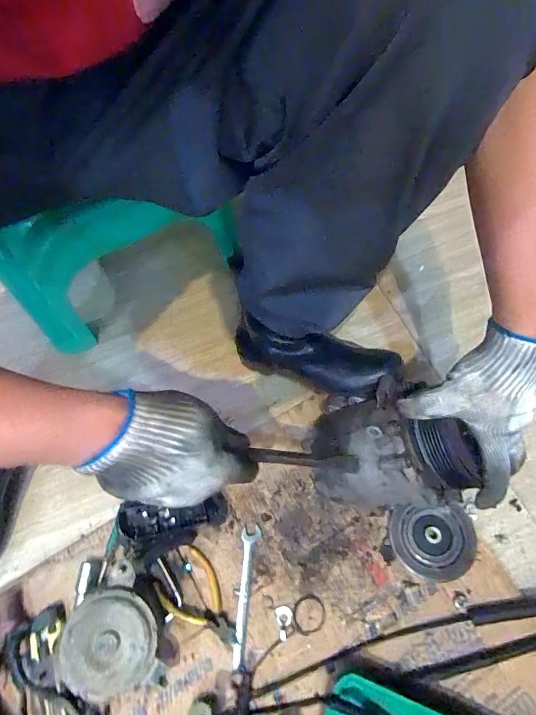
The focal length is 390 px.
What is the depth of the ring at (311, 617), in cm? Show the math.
Edges: (308, 594), (308, 635)
Physical size parallel to the image plane ≈ 5.0 cm
Apparent size = 635 - 594 = 41 px
Depth = focal length × physical size / apparent size = 390 × 5.0 / 41 = 47.6 cm
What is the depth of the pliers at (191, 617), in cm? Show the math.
Edges: (190, 545), (231, 646)
Physical size parallel to the image plane ≈ 13.0 cm
Apparent size = √((231 - 190)² + (646 - 545)²) = 109 px
Depth = focal length × physical size / apparent size = 390 × 13.0 / 109 = 46.5 cm
